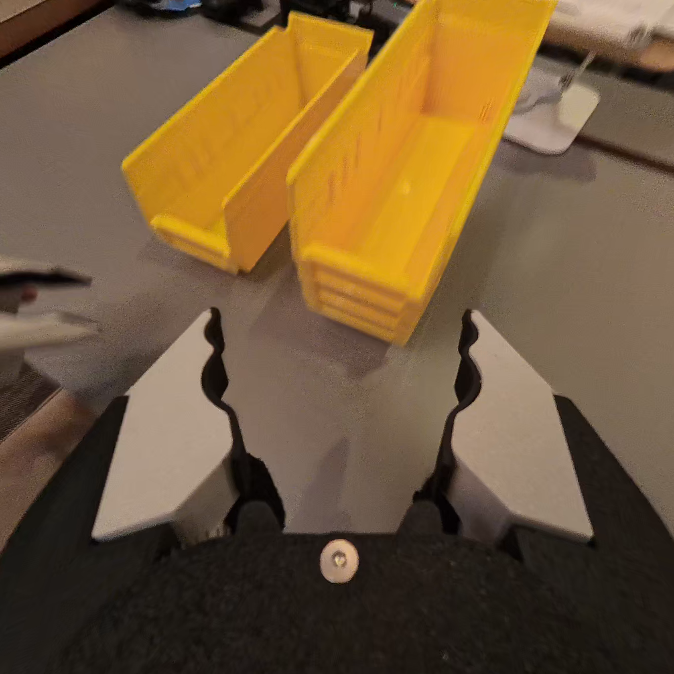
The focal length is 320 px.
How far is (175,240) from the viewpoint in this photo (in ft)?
1.07

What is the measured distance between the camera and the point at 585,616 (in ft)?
0.15

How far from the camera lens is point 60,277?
9.76 inches

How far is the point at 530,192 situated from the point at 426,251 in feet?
0.67

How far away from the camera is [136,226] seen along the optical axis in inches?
15.01

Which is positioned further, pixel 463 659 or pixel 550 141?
pixel 550 141

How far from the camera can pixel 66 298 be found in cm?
34.3

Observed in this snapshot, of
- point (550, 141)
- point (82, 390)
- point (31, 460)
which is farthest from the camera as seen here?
point (550, 141)

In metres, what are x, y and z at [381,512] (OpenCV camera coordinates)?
(0.035, 0.136, 0.250)

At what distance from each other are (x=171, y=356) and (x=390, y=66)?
0.29 meters

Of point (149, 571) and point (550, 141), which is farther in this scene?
point (550, 141)

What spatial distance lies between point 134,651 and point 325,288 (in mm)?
230

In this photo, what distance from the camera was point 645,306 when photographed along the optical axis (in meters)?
0.32

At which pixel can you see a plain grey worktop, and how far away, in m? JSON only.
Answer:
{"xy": [585, 328], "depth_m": 0.309}

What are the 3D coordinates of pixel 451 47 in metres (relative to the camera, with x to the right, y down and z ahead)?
(0.114, -0.289, 0.319)

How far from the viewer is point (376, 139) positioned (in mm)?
281

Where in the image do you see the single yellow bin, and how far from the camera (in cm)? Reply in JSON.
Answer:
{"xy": [226, 169], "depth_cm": 37.0}

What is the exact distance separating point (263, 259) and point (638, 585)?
35.5 cm

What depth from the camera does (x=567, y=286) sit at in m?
0.33
